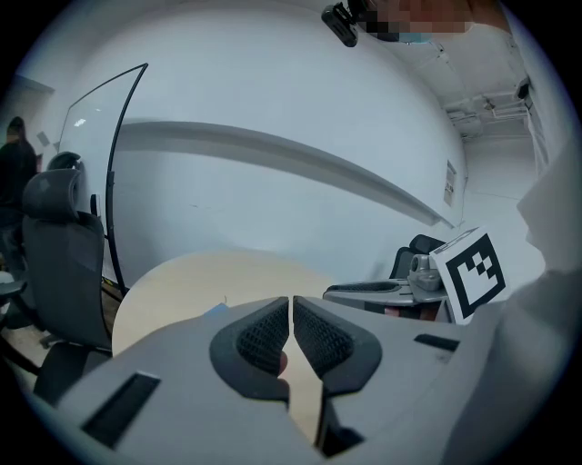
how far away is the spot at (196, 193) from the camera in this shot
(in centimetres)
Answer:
82.4 cm
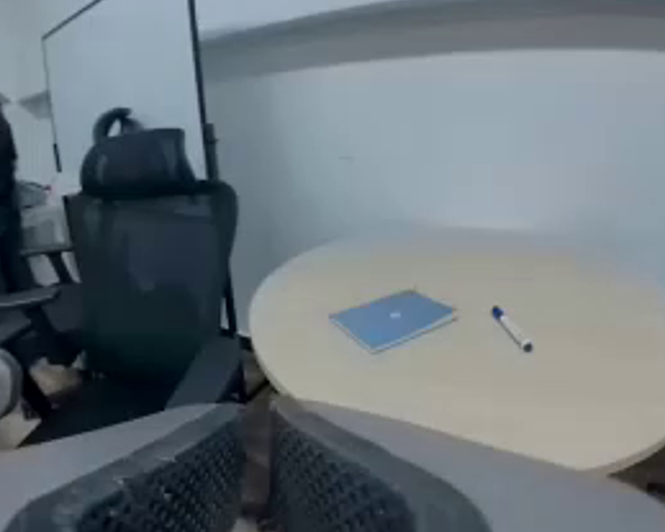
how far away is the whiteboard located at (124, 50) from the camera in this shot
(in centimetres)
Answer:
124.6 cm
